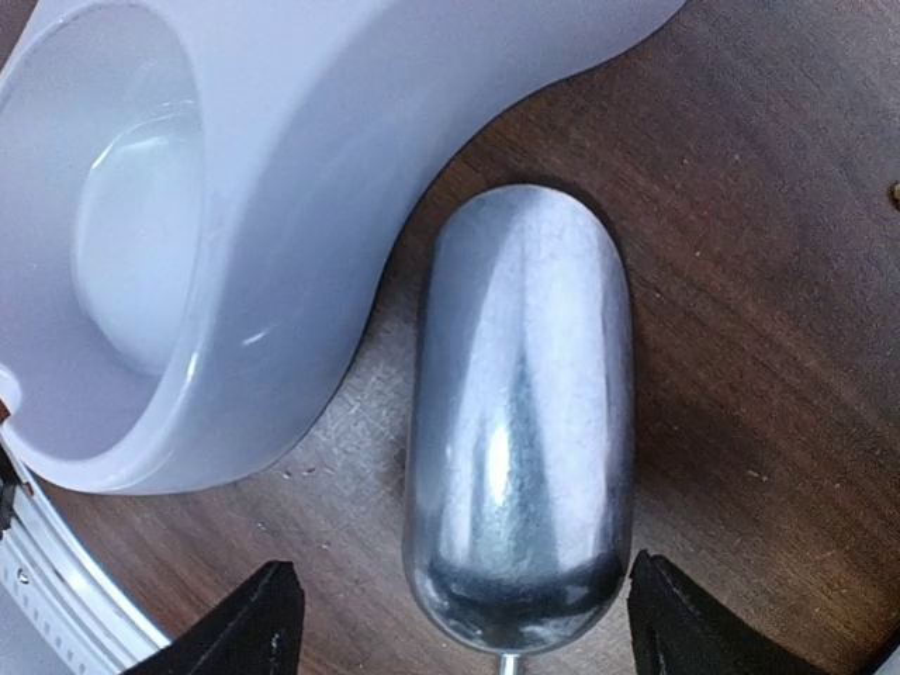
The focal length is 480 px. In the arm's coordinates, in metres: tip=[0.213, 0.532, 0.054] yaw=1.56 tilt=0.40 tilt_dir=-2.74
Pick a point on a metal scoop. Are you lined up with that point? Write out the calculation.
Metal scoop: at (516, 537)
Where the gripper would land: (467, 582)
Gap right in the picture ≈ 0.010 m
Gap up in the picture ≈ 0.011 m
Picture right, in the arm's axes = (cos(yaw), sin(yaw)) = (cos(1.56), sin(1.56)) = (0.011, 1.000)
Picture up, in the arm's axes = (-sin(yaw), cos(yaw)) = (-1.000, 0.011)
Move = gap right · picture right + gap up · picture up = 0.010 · (0.011, 1.000) + 0.011 · (-1.000, 0.011) = (-0.011, 0.010) m
Goal = tip + move = (0.213, 0.532) + (-0.011, 0.010) = (0.202, 0.542) m
Distance to move = √((-0.011)² + 0.010²) = 0.015 m
Lined up (within 0.02 m)? 0.015 < 0.02, so yes
